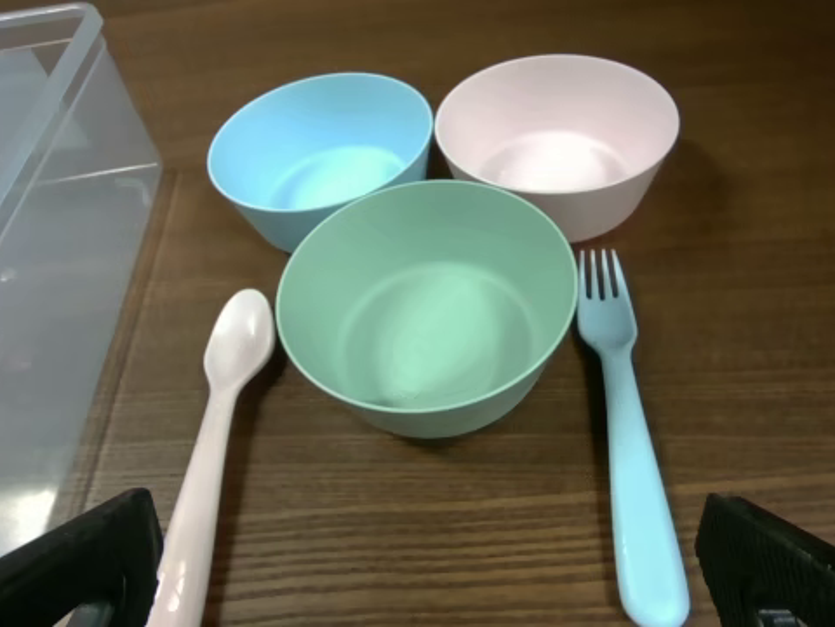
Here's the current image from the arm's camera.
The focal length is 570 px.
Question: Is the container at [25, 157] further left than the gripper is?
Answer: yes

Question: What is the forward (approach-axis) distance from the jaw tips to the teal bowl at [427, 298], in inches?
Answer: 7.3 inches more.

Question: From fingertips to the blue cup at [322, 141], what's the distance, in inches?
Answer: Around 11.9 inches, I'd say.

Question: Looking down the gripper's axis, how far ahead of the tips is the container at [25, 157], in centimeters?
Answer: That'd be 15.7 centimeters.

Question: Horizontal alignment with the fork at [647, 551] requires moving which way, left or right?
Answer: The fork at [647, 551]? right.

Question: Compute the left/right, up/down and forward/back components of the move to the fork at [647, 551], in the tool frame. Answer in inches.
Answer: The gripper should go 2.7 inches right, 3.2 inches down and 2.7 inches forward.

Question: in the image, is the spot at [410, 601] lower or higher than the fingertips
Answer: In the image, the spot at [410, 601] appears lower than the fingertips.

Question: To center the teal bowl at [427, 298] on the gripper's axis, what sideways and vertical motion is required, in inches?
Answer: Shift 0.4 inches left and 1.5 inches down.

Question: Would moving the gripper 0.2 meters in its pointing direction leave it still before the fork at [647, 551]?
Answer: no

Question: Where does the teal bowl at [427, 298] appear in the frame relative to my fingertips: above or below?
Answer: The teal bowl at [427, 298] appears above the fingertips in the frame.

